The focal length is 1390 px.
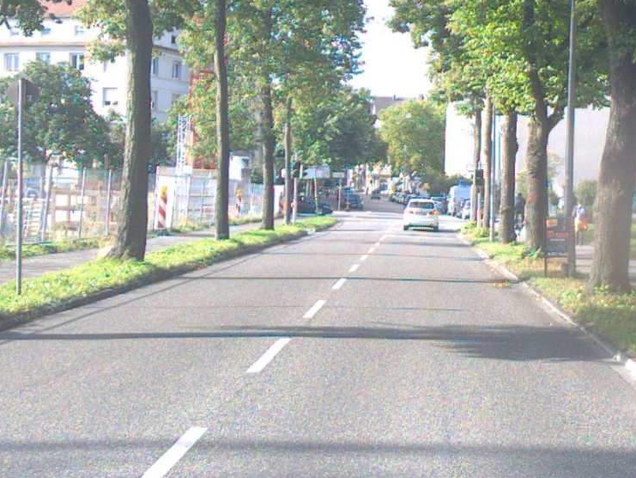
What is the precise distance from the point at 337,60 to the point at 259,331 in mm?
36046

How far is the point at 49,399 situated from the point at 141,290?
1390 cm

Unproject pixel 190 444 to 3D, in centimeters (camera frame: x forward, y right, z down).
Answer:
(881, -78, 121)

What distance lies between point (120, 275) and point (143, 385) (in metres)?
13.5

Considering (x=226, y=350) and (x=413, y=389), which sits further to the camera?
(x=226, y=350)

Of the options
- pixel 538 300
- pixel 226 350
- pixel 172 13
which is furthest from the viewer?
pixel 172 13

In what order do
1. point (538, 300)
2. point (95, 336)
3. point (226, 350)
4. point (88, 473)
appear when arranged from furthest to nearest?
point (538, 300) > point (95, 336) > point (226, 350) > point (88, 473)

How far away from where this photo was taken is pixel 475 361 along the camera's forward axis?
1376cm

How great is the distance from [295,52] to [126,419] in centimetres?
4282

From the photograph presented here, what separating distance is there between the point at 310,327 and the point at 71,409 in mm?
7132

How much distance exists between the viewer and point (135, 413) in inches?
407

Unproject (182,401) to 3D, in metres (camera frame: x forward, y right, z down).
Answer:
(10.68, -1.01, 1.16)

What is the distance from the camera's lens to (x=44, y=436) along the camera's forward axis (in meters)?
9.29

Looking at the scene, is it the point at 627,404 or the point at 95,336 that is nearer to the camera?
the point at 627,404

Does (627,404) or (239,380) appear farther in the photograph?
(239,380)

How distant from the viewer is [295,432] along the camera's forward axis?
9464 millimetres

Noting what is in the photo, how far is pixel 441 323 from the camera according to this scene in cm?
1812

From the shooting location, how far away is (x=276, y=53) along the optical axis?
166 feet

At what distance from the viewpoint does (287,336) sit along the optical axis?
1609 cm

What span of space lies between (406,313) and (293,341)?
15.6 ft

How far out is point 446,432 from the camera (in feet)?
30.9

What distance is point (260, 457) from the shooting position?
8.44m

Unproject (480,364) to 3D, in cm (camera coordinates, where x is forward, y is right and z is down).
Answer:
(1351, 158, 117)
